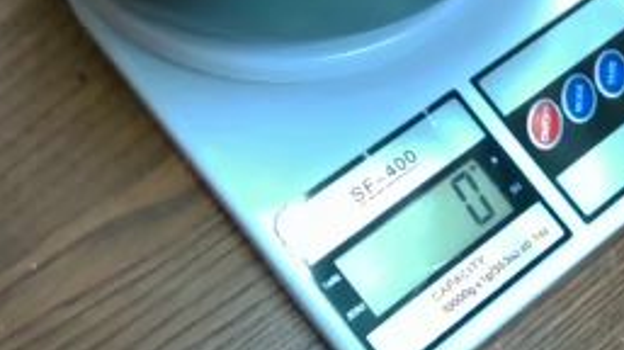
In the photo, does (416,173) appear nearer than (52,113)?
Yes

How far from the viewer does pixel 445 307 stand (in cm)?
21.4

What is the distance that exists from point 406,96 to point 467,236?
46 millimetres

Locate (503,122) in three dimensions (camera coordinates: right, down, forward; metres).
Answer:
(0.057, -0.016, 0.231)

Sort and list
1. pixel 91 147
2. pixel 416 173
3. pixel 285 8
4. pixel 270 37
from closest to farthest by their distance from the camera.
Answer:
pixel 285 8 → pixel 270 37 → pixel 416 173 → pixel 91 147

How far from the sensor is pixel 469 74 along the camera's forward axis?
0.236 meters

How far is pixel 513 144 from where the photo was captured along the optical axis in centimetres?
23.0

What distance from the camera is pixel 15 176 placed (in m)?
0.254

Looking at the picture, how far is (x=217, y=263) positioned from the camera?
0.786 feet

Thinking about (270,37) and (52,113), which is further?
(52,113)

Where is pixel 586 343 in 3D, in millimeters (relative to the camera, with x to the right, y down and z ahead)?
(81, 50, 223)

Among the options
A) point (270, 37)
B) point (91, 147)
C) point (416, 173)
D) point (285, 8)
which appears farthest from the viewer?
point (91, 147)

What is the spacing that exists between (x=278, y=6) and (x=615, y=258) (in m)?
0.129

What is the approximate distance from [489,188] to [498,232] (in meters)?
0.013

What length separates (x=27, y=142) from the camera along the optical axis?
25.8 centimetres

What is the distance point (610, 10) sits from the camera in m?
0.243

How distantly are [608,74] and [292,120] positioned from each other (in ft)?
0.322

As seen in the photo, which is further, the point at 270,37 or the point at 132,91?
the point at 132,91

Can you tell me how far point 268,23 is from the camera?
0.194 metres

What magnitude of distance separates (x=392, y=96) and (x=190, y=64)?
5.8 cm

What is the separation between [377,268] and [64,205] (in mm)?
98

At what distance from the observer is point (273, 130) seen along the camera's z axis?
23.2 cm

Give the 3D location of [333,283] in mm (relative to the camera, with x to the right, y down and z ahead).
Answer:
(7, 30, 217)
